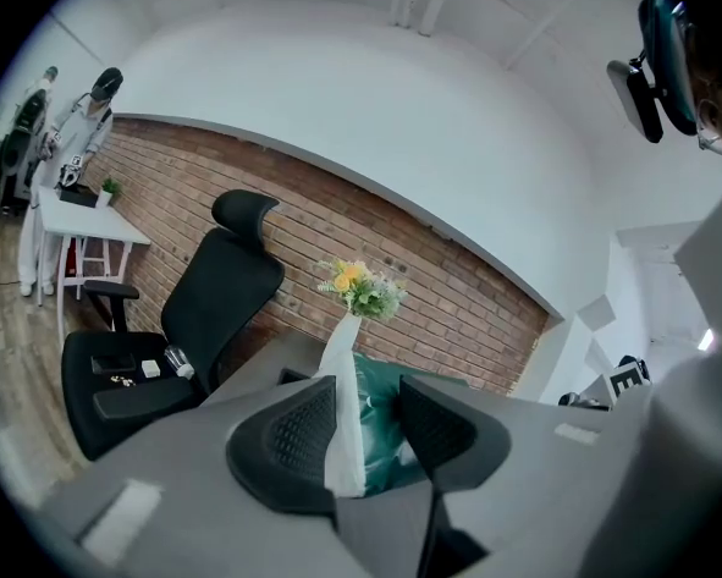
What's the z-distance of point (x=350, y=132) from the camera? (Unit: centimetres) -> I'd estimate 60.3 centimetres.
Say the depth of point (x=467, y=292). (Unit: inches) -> Roughly 32.3 inches.
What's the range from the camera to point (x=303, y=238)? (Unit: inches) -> The camera is 29.5 inches from point (x=303, y=238).
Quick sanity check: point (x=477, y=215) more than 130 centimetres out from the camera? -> No.
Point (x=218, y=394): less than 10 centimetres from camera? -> No.
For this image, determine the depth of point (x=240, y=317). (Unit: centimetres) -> Point (x=240, y=317) sits about 52.7 centimetres away.
